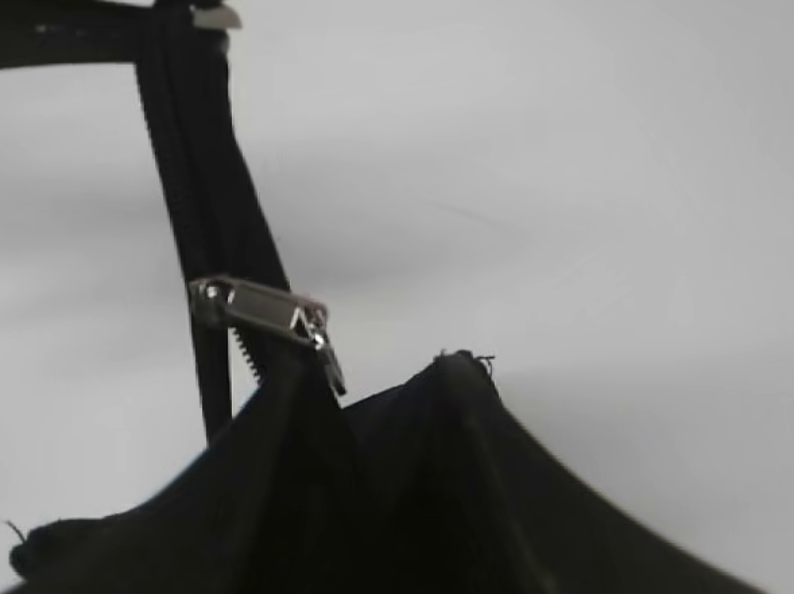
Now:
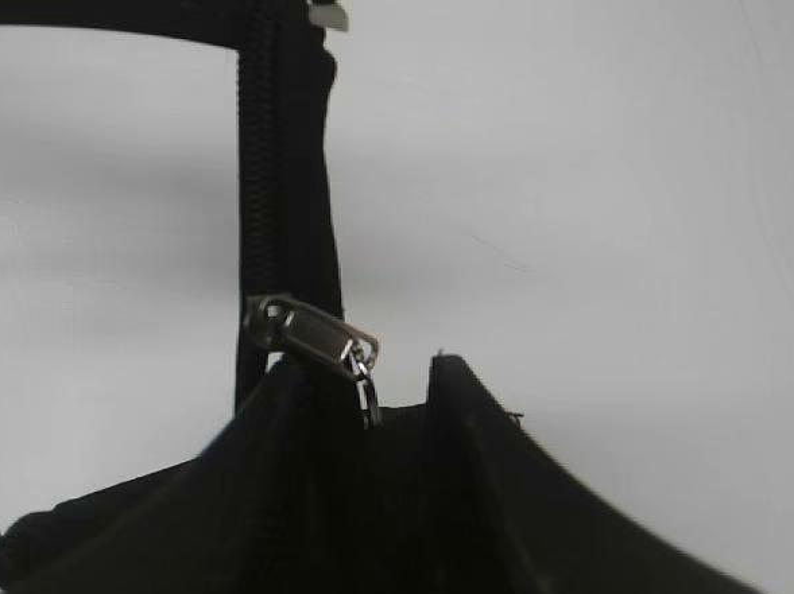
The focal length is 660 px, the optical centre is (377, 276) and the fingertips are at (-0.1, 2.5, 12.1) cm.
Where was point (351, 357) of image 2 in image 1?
[305, 325]
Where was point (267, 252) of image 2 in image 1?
[199, 239]
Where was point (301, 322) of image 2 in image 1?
[243, 298]
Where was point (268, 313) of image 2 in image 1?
[209, 293]
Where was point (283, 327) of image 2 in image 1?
[226, 305]
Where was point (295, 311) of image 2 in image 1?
[236, 289]
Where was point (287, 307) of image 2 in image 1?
[227, 286]
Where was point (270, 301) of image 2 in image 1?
[208, 282]
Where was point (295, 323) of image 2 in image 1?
[238, 300]
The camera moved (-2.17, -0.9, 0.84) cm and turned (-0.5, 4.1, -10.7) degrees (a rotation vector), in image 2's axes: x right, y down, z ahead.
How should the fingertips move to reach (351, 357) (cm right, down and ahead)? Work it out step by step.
Match in image 1: (305, 325)
Lens distortion: small
Corrected for the turn = (305, 325) rotated by (0.5, -4.1, 10.7) degrees = (250, 301)
Shift in x = 250 - 351 = -101 px
Pixels from centre = 250 - 377 = -127 px
Depth = (focal length * move right - pixels from centre * move ahead) / shift = (660 * (-2.17) - (-127) * 0.84) / (-101) = (-1432.2 - (-106.68)) / (-101) = -1325.52 / (-101) = 13.1 cm
Right of the camera = (x - centre x) * depth / focal length = (351 - 377) * 13.1 / 660 = -0.5 cm
Down from the camera = (y - centre y) * depth / focal length = (357 - 276) * 13.1 / 660 = 1.6 cm
Offset = (right, down, depth) - fingertips = (-0.5, 1.6, 13.1) - (-0.1, 2.5, 12.1) = (-0.4, -0.9, 1.0) cm
Between the fingers? maybe
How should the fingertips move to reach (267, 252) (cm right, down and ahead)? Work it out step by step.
Match in image 1: (199, 239)
Lens distortion: small
Corrected for the turn = (199, 239) rotated by (0.5, -4.1, 10.7) degrees = (158, 195)
Shift in x = 158 - 267 = -109 px
Pixels from centre = 158 - 377 = -219 px
Depth = (focal length * move right - pixels from centre * move ahead) / shift = (660 * (-2.17) - (-219) * 0.84) / (-109) = (-1432.2 - (-183.96)) / (-109) = -1248.24 / (-109) = 11.5 cm
Right of the camera = (x - centre x) * depth / focal length = (267 - 377) * 11.5 / 660 = -1.9 cm
Down from the camera = (y - centre y) * depth / focal length = (252 - 276) * 11.5 / 660 = -0.4 cm
Offset = (right, down, depth) - fingertips = (-1.9, -0.4, 11.5) - (-0.1, 2.5, 12.1) = (-1.8, -2.9, -0.6) cm
Between the fingers? no
